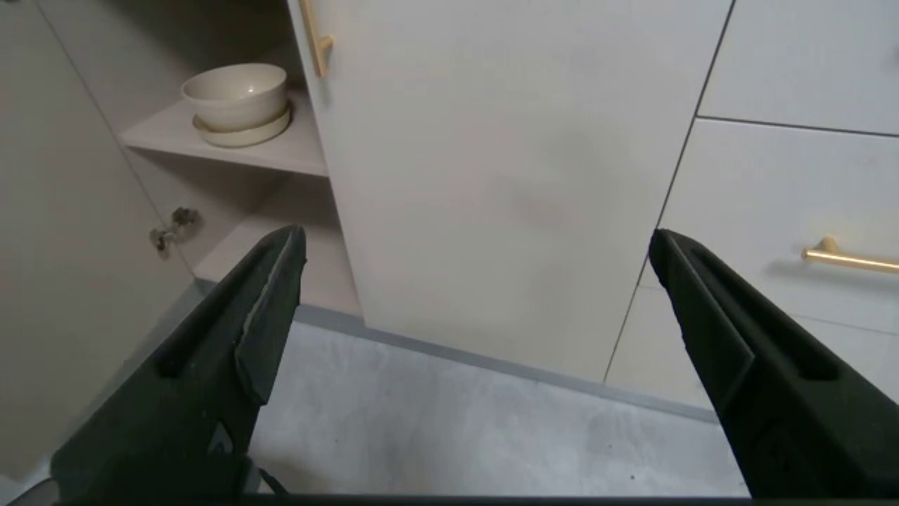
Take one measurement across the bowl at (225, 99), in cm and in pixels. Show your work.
Physical span ≈ 12.3 cm
Endpoints: (192, 105), (284, 90)
Span in the image = sqrt((284 - 192)^2 + (105 - 90)^2) = 93 px
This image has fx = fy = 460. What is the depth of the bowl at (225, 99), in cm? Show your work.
Distance = focal length * physical span / span in the image = 460 * 12.3 / 93 = 60.8 cm
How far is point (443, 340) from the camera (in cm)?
76.8
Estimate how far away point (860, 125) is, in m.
0.39
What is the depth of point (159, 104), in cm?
78.3
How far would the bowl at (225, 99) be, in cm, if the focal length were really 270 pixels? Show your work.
Distance = focal length * physical span / span in the image = 270 * 12.3 / 93 = 35.7 cm
